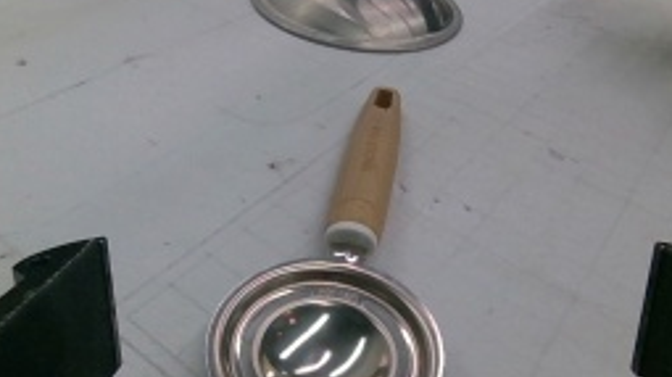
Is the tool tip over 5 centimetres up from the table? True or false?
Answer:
true
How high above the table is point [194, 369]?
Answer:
roughly 0.0 centimetres
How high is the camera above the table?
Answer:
roughly 15.9 centimetres
